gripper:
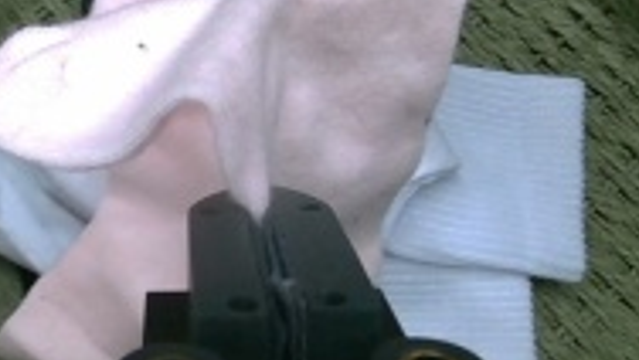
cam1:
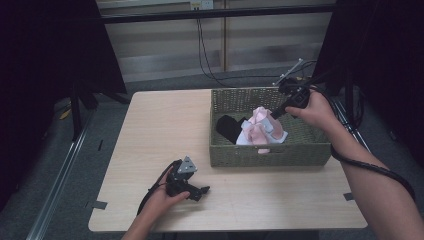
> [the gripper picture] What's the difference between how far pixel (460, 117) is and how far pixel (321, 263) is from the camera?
about 16.9 cm
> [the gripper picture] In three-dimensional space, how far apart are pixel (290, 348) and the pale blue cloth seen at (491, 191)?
about 18.0 cm
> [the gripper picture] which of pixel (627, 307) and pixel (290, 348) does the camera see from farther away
pixel (627, 307)
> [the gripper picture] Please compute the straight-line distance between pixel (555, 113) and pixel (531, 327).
about 7.1 cm
